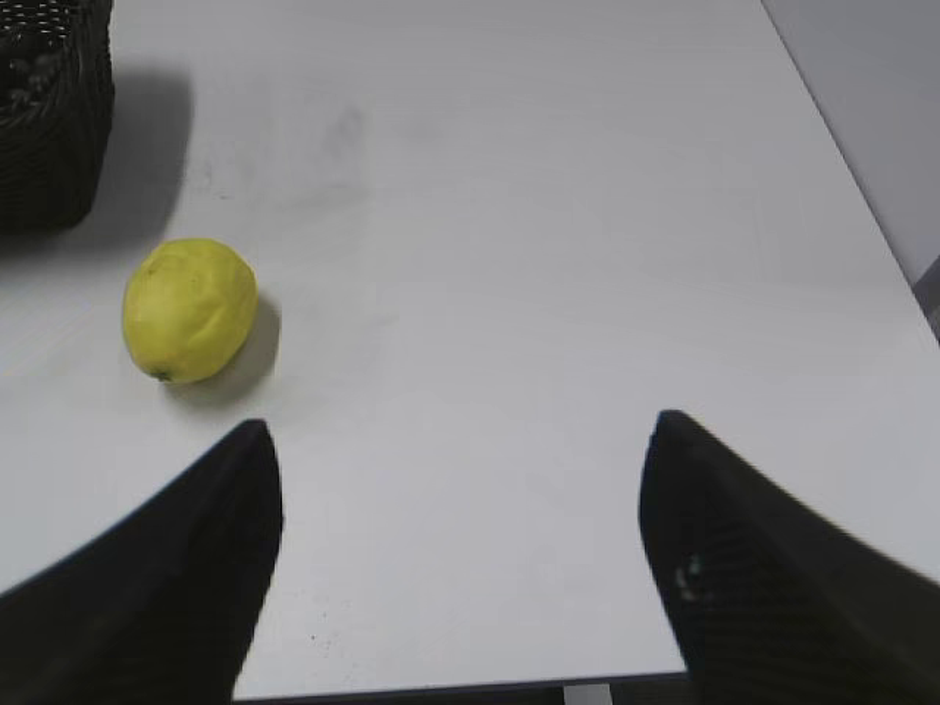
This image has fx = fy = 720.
* **end effector approach distance the basket at <52, 134> (cm):** 30.0
* **the basket at <52, 134> side relative to gripper (left/right):** left
* **the basket at <52, 134> vertical alignment error from the gripper axis, hand camera (cm):** up 0.6
